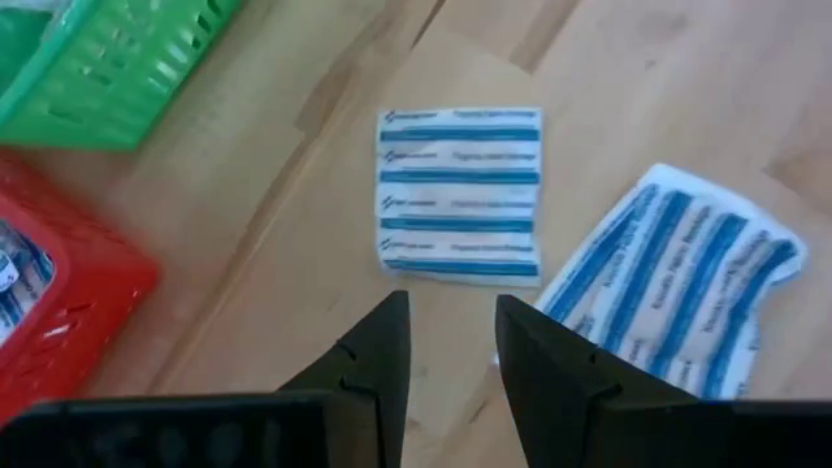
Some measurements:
Query: To tow the blue-striped packet seen at 663,284 closer to the centre of the photo, which side of it should the rope be tied to, right or left?
Options: right | left
Result: left
Query: Someone sees this photo reflected in a mirror. Which half, left or right, should they look at to find the blue-striped packet seen at 663,284?
Options: left | right
Result: left
